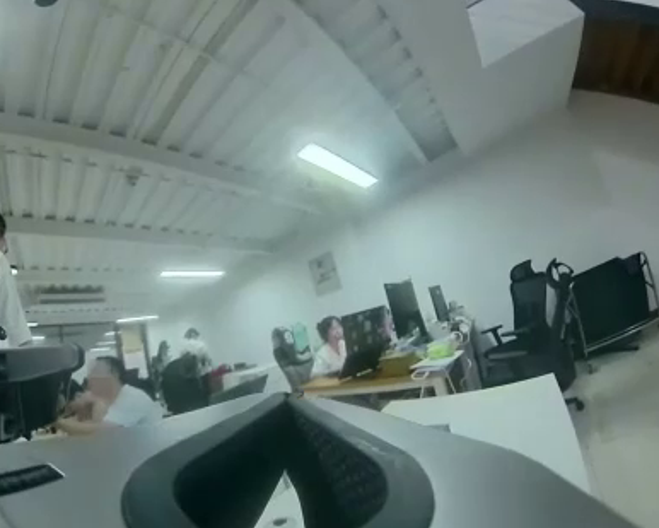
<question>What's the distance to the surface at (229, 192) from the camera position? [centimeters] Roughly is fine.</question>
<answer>About 348 cm from the camera.</answer>
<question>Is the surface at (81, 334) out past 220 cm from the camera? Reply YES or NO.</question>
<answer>YES</answer>
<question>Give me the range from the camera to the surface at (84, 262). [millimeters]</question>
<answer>Maybe 3645 mm.</answer>
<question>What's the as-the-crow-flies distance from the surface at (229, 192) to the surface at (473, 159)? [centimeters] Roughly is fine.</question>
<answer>It's about 370 cm.</answer>
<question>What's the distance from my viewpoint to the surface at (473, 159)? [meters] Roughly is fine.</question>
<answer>Depth: 3.65 m.</answer>
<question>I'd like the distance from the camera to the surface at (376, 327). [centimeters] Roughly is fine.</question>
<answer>187 cm or so.</answer>
